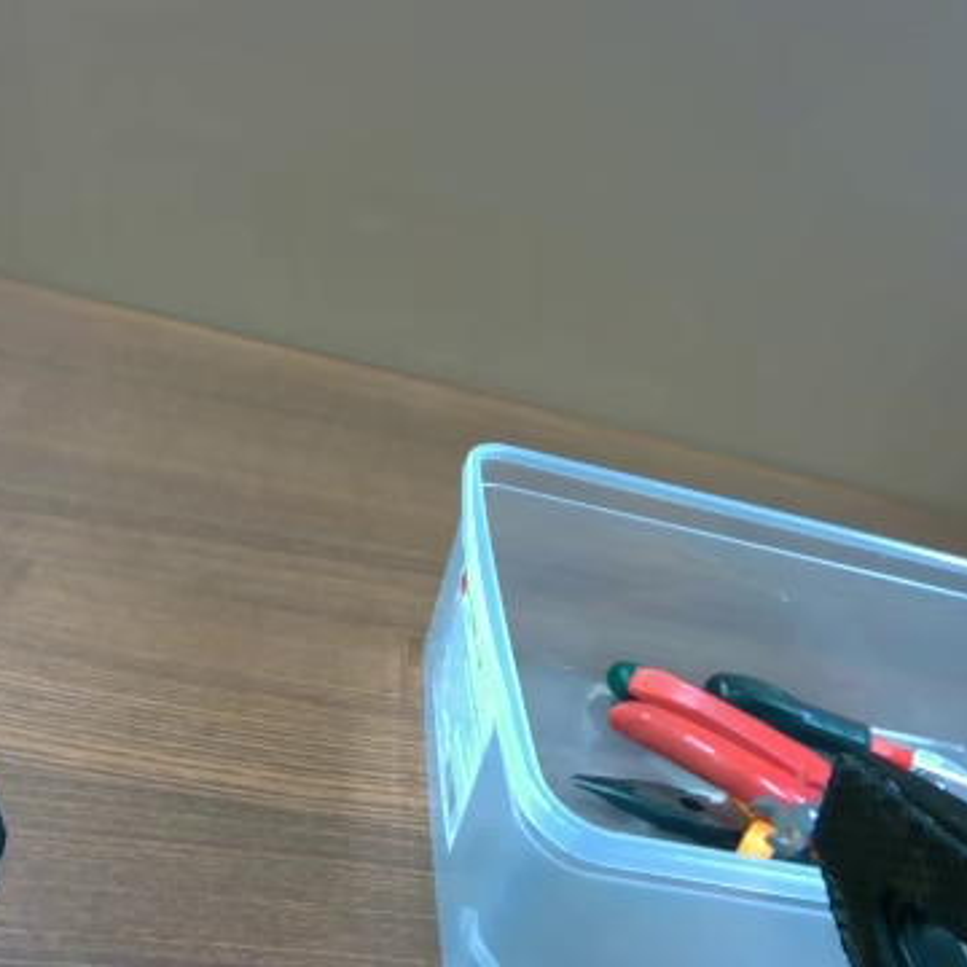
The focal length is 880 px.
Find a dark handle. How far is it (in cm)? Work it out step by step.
Location: (823, 729)
Edges: (706, 679), (869, 749)
Span in the image = √((869 - 706)² + (749 - 679)²) = 177 px
True span ≈ 7.3 cm
Depth = focal length · true span / span in the image = 880 · 7.3 / 177 = 36.3 cm
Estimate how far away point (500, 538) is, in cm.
35.3
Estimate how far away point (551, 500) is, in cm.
34.6
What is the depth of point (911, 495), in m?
0.694
